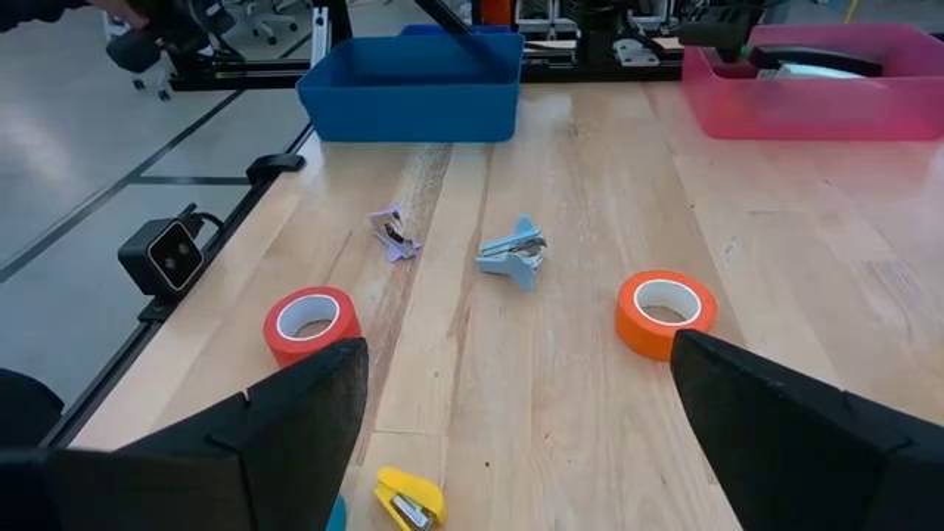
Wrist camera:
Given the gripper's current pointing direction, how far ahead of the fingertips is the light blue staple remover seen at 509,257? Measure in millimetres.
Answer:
About 240 mm, forward only.
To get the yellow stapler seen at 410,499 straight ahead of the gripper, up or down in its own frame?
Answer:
For pointing at the yellow stapler seen at 410,499, the required vertical shift in the gripper's frame is down.
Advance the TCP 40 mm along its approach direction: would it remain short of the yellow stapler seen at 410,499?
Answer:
yes
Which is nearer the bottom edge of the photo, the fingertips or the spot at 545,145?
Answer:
The fingertips are closer to the bottom edge than the spot at 545,145.
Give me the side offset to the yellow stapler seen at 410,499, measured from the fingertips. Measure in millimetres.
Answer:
43 mm to the left, roughly.
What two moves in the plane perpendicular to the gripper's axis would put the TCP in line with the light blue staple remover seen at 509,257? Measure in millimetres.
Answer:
You'd move 15 mm to the right and 62 mm down.
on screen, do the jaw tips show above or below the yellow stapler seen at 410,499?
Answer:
The jaw tips appear above the yellow stapler seen at 410,499 in the frame.
